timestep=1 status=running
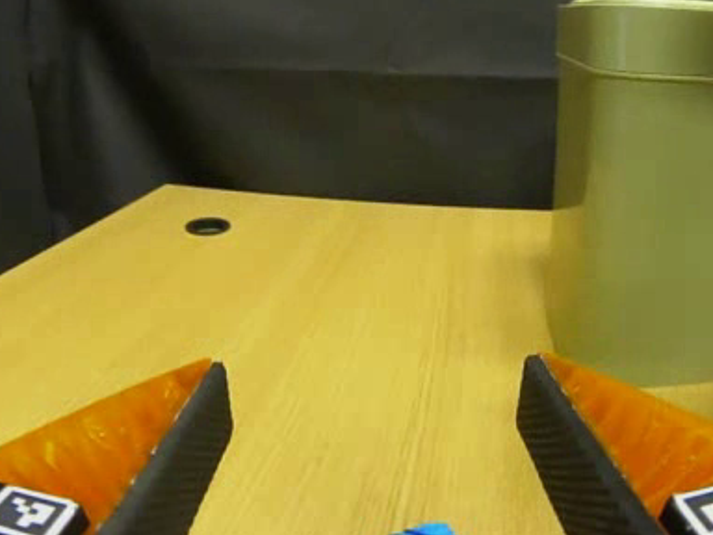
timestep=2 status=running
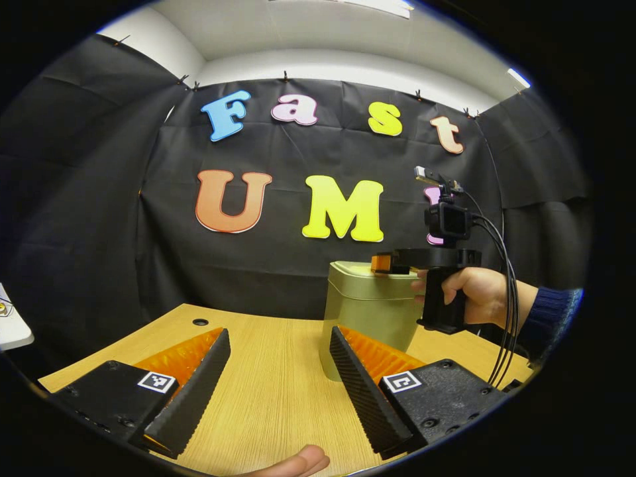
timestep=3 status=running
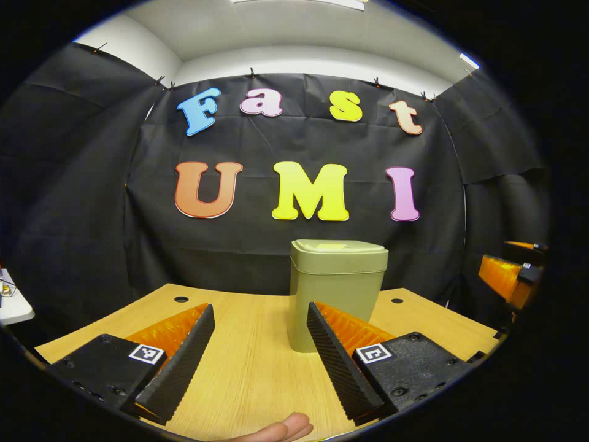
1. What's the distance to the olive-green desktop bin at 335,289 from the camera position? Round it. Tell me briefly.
33 centimetres or so.
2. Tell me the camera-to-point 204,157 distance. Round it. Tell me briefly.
The depth is 77 centimetres.
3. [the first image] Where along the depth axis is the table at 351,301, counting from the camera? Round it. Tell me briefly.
That's 49 centimetres.
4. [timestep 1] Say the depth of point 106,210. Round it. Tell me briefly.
Estimated at 87 centimetres.
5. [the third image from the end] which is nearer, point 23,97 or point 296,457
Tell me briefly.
Point 296,457, it seems.
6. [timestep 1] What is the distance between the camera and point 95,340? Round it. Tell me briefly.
Around 42 centimetres.
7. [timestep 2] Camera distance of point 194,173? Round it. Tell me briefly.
Close to 71 centimetres.
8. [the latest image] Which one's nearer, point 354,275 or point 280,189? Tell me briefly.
Going with point 354,275.
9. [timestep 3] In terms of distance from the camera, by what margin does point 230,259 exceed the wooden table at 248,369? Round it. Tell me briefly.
Point 230,259 is farther by 49 centimetres.
